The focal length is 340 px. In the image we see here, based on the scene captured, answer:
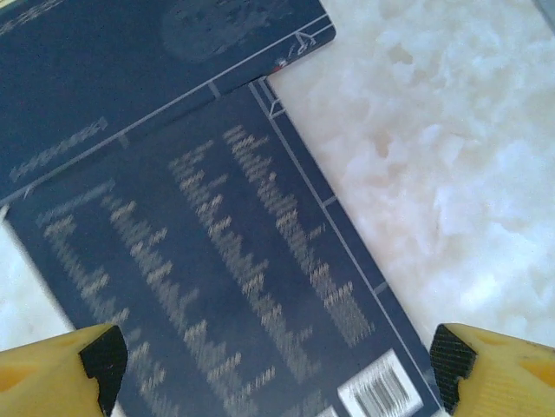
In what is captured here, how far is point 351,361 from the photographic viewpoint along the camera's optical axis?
0.526 feet

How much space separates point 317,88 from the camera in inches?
6.93

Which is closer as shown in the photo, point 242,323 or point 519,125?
point 242,323

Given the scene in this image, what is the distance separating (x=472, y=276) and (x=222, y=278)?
0.13 metres

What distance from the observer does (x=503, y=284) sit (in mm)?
180

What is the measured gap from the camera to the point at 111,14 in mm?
161

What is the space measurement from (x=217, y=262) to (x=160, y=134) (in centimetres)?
6.5

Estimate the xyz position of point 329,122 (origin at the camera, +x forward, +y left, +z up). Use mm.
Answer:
(176, -27, 46)

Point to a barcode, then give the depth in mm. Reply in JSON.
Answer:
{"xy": [381, 395], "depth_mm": 162}

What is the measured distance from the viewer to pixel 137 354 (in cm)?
15.1

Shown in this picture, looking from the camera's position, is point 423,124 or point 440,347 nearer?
point 440,347

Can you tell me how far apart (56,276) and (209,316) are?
69mm

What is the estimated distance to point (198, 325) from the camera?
0.500 feet

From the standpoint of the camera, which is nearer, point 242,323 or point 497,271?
point 242,323

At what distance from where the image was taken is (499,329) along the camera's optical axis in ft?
0.59

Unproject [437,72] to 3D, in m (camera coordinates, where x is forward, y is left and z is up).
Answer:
(0.181, -0.085, 0.074)

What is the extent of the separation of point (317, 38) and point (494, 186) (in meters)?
0.12

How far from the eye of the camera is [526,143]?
183mm
